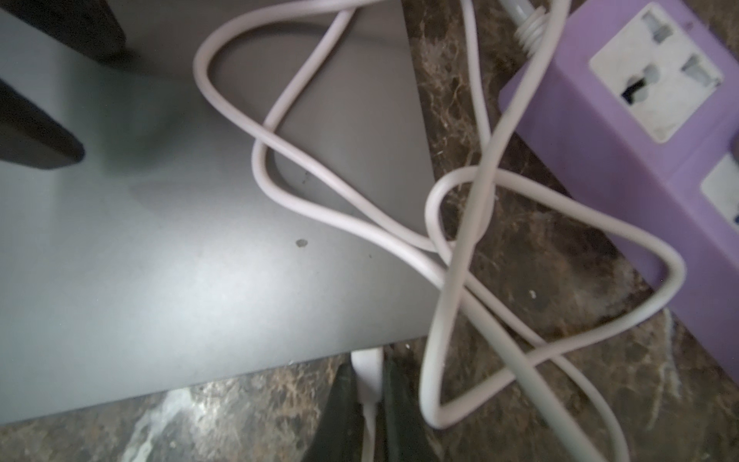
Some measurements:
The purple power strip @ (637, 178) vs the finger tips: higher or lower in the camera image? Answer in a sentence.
In the camera image, the purple power strip @ (637, 178) appears higher than the finger tips.

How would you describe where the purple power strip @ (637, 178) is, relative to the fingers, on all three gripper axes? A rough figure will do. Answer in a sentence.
Relative to the jaws and in their own frame, the purple power strip @ (637, 178) is 9 cm right, 6 cm up and 2 cm forward.

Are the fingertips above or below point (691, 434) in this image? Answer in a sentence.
In the image, the fingertips are above point (691, 434).

